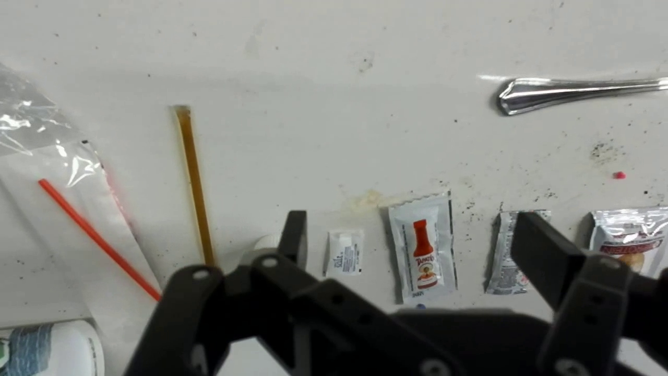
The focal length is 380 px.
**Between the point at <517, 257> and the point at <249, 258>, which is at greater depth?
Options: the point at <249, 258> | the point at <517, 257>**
the point at <249, 258>

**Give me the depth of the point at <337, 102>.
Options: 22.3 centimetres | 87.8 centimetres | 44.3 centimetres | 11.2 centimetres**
22.3 centimetres

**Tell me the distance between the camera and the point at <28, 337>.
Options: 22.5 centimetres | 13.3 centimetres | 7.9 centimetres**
22.5 centimetres

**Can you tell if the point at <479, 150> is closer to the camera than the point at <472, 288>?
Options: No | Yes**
Yes

